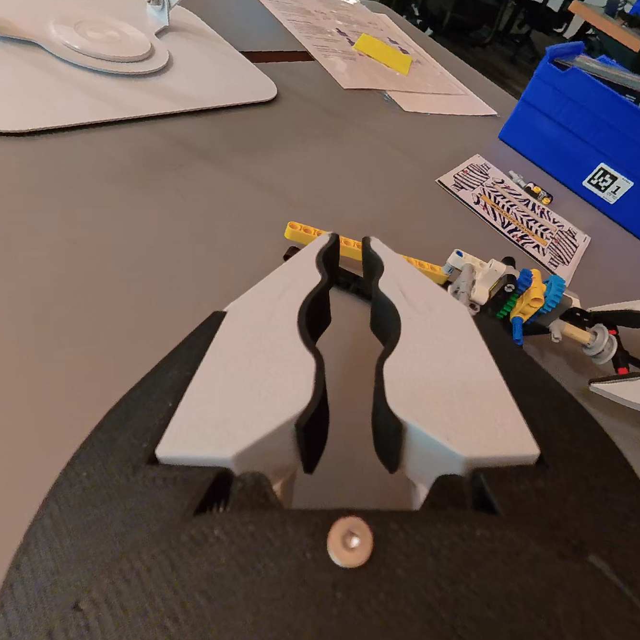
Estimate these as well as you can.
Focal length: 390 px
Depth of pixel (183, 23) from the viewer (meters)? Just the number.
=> 0.341
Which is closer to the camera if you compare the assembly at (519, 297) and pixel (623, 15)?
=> assembly at (519, 297)
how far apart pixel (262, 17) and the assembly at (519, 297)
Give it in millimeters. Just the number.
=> 441
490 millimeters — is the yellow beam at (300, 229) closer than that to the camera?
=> Yes
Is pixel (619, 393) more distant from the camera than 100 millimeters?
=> Yes
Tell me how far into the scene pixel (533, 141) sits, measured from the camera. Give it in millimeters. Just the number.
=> 409
